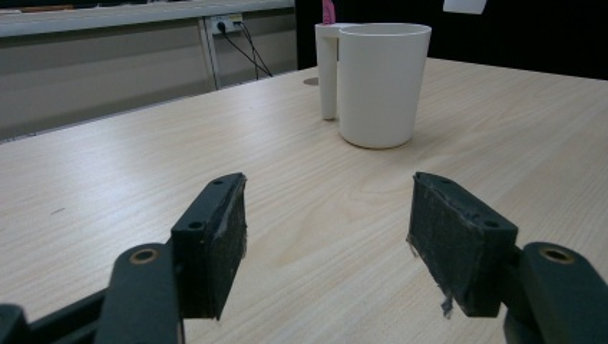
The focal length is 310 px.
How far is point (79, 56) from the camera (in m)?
1.191
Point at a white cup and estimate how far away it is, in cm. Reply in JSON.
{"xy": [370, 89], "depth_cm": 25.4}
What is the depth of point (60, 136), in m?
0.358
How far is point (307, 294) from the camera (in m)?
0.156
